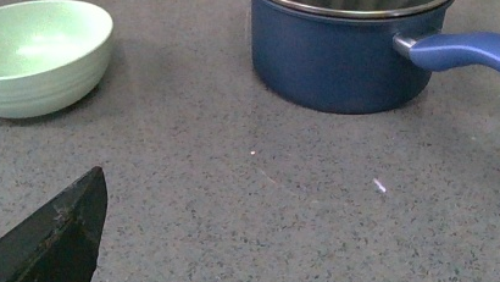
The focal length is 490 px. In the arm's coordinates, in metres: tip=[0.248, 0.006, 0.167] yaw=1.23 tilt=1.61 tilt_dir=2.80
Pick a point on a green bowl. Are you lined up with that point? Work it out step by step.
Green bowl: at (21, 54)
Going straight down, the gripper lands: below the picture
Gap right in the picture ~ -0.227 m
Gap up in the picture ~ 0.313 m
Picture right, in the arm's axes = (cos(yaw), sin(yaw)) = (cos(1.23), sin(1.23)) = (0.334, 0.942)
Picture up, in the arm's axes = (-sin(yaw), cos(yaw)) = (-0.942, 0.334)
Move = gap right * picture right + gap up * picture up = -0.227 * (0.334, 0.942) + 0.313 * (-0.942, 0.334) = (-0.371, -0.109) m
New position = tip + move = (0.248, 0.006) + (-0.371, -0.109) = (-0.123, -0.103) m
Length of the move = sqrt((-0.371)**2 + (-0.109)**2) = 0.387 m
Lined up (within 0.02 m)? 0.387 >= 0.02, so no
